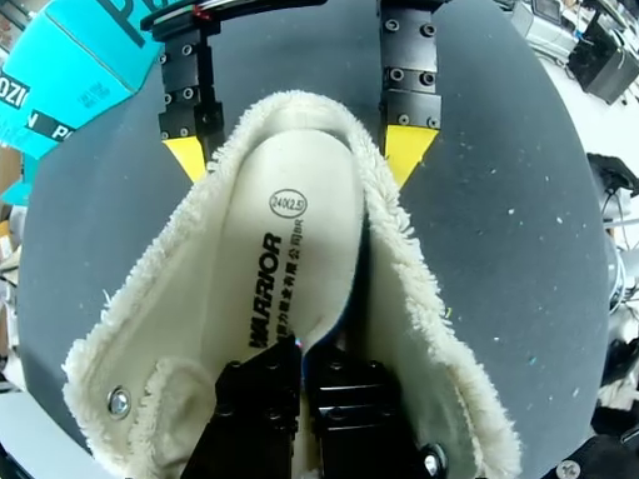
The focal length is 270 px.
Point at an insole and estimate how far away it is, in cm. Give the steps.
Position in the image: (288, 250)
Opposite edges: (219, 242), (354, 269)
Apparent size = √((354 − 219)² + (269 − 242)²) = 138 px
Physical size ≈ 5.2 cm
Depth = focal length × physical size / apparent size = 270 × 5.2 / 138 = 10.2 cm
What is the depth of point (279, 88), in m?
0.163
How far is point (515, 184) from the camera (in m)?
0.119
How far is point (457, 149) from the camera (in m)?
0.130
